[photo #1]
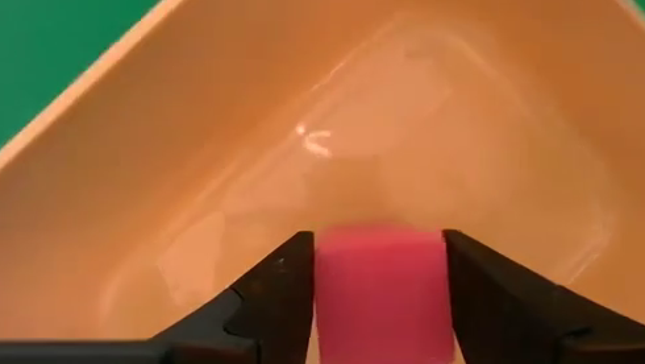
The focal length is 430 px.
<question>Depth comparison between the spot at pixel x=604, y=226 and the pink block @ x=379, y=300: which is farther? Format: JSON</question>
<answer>{"result": "spot at pixel x=604, y=226"}</answer>
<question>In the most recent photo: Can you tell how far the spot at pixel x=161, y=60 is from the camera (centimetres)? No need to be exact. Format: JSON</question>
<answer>{"result_cm": 9}</answer>
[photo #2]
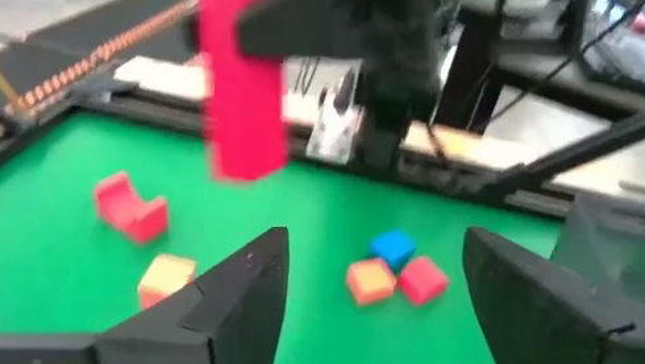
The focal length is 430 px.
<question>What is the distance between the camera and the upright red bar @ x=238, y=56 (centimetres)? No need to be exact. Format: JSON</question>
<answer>{"result_cm": 13}</answer>
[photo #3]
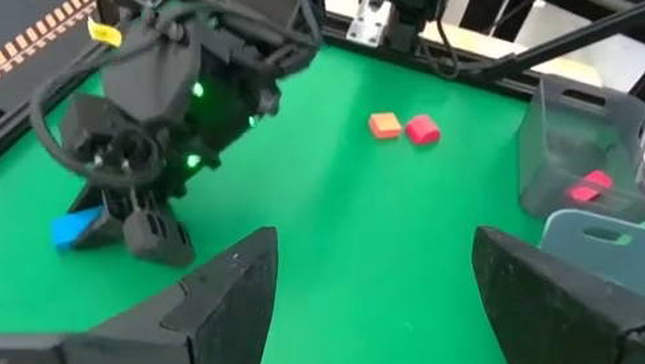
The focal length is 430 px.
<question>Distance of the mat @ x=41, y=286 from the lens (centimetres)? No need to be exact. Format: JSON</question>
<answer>{"result_cm": 36}</answer>
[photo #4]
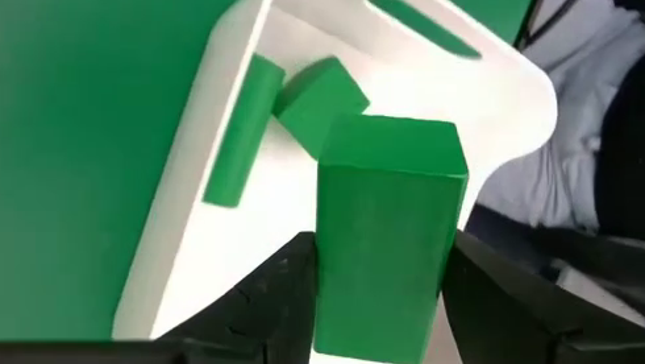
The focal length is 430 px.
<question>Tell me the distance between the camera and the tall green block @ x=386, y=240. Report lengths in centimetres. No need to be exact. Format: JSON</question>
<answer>{"result_cm": 9}</answer>
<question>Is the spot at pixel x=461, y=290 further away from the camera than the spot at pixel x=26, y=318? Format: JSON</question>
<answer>{"result": false}</answer>
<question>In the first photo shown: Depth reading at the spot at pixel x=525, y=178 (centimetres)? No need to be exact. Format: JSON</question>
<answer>{"result_cm": 16}</answer>
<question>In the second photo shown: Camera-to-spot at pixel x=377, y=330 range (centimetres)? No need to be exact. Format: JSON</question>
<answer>{"result_cm": 34}</answer>
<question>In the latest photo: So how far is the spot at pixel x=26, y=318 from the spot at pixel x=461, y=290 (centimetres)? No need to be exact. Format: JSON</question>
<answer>{"result_cm": 18}</answer>
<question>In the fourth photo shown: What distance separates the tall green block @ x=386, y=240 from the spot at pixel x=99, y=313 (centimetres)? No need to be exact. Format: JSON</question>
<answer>{"result_cm": 16}</answer>
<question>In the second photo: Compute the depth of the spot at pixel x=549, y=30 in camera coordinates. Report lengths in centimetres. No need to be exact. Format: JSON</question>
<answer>{"result_cm": 17}</answer>
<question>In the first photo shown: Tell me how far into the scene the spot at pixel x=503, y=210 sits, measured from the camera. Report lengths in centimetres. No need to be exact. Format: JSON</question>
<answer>{"result_cm": 16}</answer>
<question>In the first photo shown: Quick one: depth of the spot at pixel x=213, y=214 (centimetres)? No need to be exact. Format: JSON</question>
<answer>{"result_cm": 16}</answer>
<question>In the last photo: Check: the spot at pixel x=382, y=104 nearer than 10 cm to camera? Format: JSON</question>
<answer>{"result": false}</answer>
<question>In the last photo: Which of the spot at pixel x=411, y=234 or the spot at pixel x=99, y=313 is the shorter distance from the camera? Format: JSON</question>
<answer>{"result": "spot at pixel x=411, y=234"}</answer>
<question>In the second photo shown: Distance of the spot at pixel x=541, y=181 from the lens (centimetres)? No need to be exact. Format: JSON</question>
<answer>{"result_cm": 47}</answer>
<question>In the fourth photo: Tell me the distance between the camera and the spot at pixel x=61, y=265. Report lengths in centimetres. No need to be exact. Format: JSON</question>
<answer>{"result_cm": 18}</answer>
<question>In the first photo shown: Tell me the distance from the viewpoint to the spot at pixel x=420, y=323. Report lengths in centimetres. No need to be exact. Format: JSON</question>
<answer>{"result_cm": 9}</answer>
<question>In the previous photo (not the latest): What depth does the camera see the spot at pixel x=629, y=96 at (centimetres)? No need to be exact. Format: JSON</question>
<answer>{"result_cm": 54}</answer>
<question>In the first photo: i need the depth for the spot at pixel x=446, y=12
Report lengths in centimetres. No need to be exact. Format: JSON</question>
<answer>{"result_cm": 16}</answer>
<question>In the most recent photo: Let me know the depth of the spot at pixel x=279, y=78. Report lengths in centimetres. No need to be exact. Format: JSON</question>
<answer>{"result_cm": 18}</answer>
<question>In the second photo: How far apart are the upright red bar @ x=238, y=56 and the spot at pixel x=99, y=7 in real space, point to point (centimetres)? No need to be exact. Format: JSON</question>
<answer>{"result_cm": 380}</answer>
